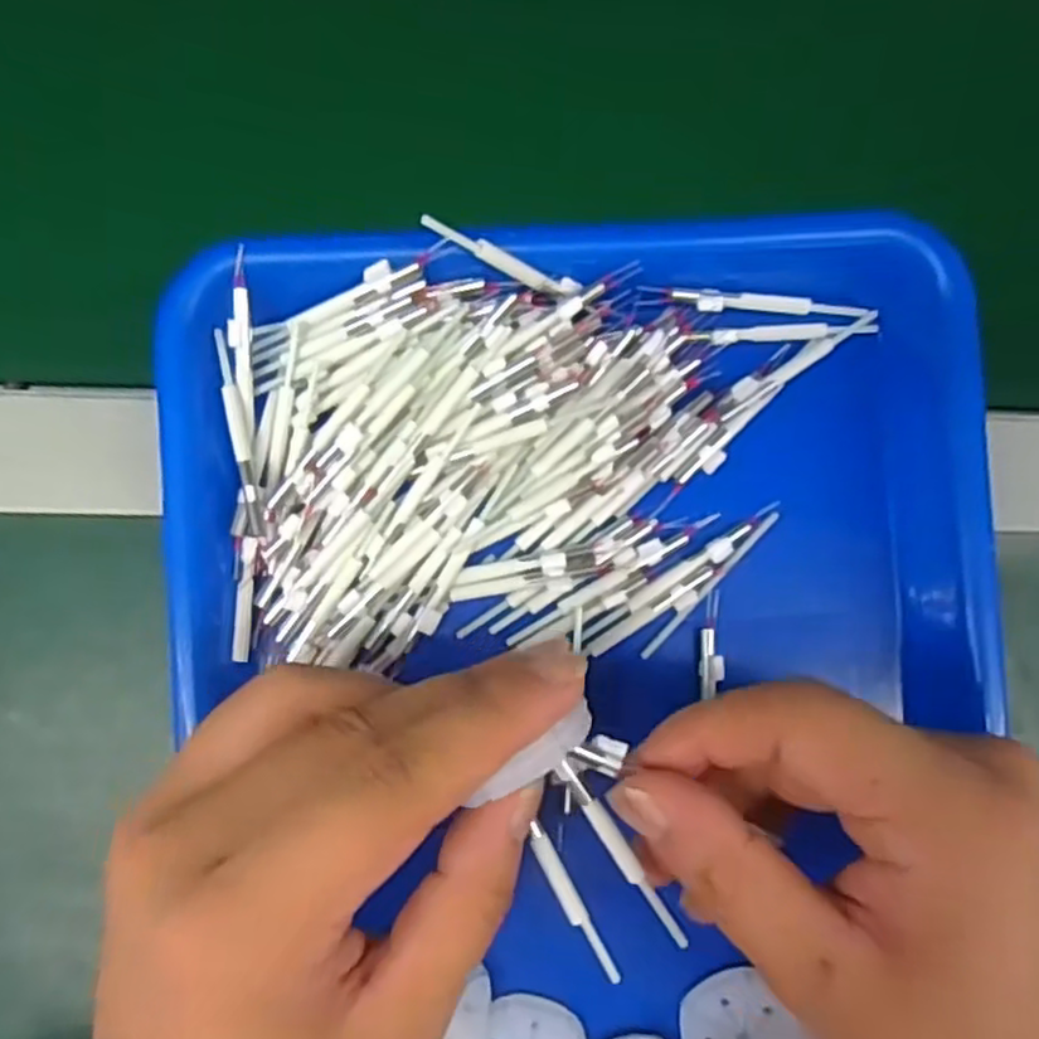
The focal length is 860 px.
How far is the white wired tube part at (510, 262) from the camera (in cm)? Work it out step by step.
Edges: (421, 224), (576, 295)
Physical size: about 5.1 cm
Size in the image = sqrt((576 - 421)^2 + (295 - 224)^2) = 170 px
Distance from the camera = focal length * physical size / size in the image = 860 * 5.1 / 170 = 25.8 cm
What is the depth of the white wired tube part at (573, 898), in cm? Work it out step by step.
Edges: (531, 824), (614, 984)
Physical size: about 4.5 cm
Size in the image = sqrt((614 - 531)^2 + (984 - 824)^2) = 180 px
Distance from the camera = focal length * physical size / size in the image = 860 * 4.5 / 180 = 21.5 cm
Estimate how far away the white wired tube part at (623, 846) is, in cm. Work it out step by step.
Edges: (569, 755), (680, 948)
Physical size: about 5.6 cm
Size in the image = sqrt((680 - 569)^2 + (948 - 755)^2) = 223 px
Distance from the camera = focal length * physical size / size in the image = 860 * 5.6 / 223 = 21.6 cm
